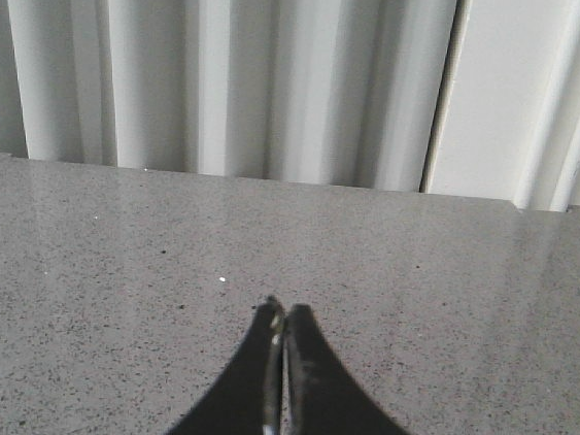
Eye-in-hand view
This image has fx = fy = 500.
Operator: How far is the surface at (307, 282) to the surface at (296, 314)? Report lengths in centimetres. Roughly is fine.
Robot: 36
Operator: How far is the surface at (225, 71) to the surface at (148, 430)? Report lengths in centimetres. Roughly is fine.
Robot: 44
Operator: How far is the surface at (30, 321) to the surface at (15, 228)? Report lengths in centimetres. Roughly is fine.
Robot: 16
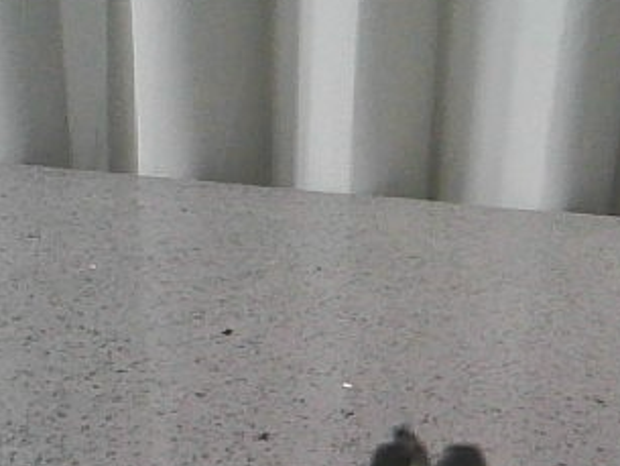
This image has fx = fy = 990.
Operator: How far is the surface at (515, 432) to the surface at (503, 72)? Report lengths in centimetres. Roughly is fine.
Robot: 30
Operator: How far is the surface at (204, 267) to the surface at (393, 283)? Report lengths in centimetres. Roughly is fine.
Robot: 10
Operator: How far is the surface at (509, 216) to the surface at (590, 377)? Report lengths in centimetres. Roughly is fine.
Robot: 21
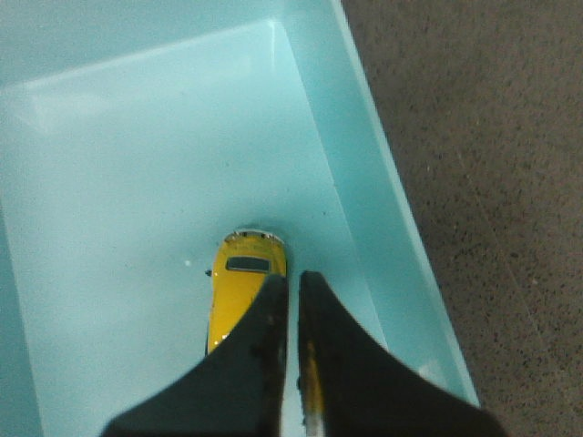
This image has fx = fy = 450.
Operator: How far is the surface at (356, 293) to the surface at (534, 55)? Report lengths in centimetres. Roughly is fine.
Robot: 22
Operator: How far is the surface at (151, 119) to the surface at (66, 108)? Report lengths in centimetres. Roughly is fine.
Robot: 6
Operator: How far is the surface at (46, 40) to the surface at (526, 57)? Report lengths in centimetres. Roughly is fine.
Robot: 33
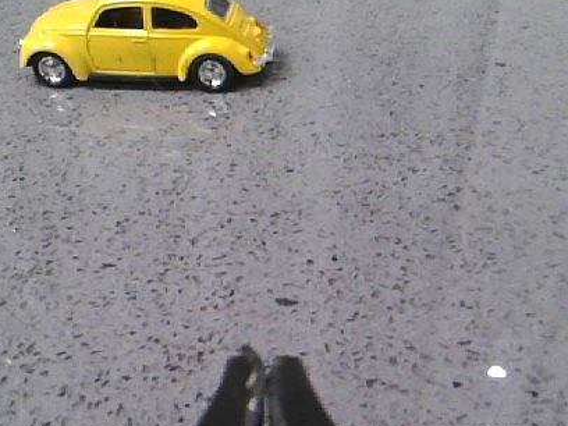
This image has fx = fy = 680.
Operator: How far is the surface at (46, 254) to the surface at (119, 306)? Report lengths in centimetres. Roughly is fine.
Robot: 4
Operator: How far is the surface at (160, 112) to the surface at (401, 343)? Report lengths in centimetres. Roughly is fine.
Robot: 15
Operator: How far is the surface at (276, 31) to the surface at (21, 254)? Report lengths in centimetres. Roughly is fine.
Robot: 19
